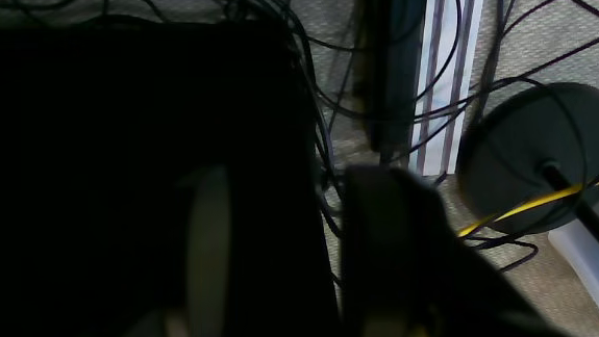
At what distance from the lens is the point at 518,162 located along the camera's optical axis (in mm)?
732

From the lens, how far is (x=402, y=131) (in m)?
0.663

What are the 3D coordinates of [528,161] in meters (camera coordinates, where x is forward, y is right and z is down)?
(0.734, 0.295, -0.007)

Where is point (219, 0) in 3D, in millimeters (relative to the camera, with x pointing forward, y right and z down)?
(609, -83, -171)

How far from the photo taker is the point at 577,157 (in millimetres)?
741

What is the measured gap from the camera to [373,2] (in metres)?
0.596

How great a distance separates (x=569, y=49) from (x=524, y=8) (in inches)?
3.25

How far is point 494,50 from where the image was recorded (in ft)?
2.212

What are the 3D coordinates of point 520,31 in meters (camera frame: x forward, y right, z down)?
(0.675, 0.254, -0.155)

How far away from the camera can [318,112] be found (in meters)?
0.676

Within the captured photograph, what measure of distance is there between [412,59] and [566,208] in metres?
0.313

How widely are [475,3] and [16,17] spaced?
0.471m

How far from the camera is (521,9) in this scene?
66.1cm

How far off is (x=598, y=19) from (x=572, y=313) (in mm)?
458

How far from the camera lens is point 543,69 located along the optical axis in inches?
27.51

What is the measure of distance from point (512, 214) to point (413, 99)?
23.4 cm

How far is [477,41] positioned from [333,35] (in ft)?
0.551

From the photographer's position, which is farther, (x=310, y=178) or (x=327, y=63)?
(x=327, y=63)

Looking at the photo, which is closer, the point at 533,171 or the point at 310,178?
the point at 310,178

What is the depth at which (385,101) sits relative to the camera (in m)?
0.634
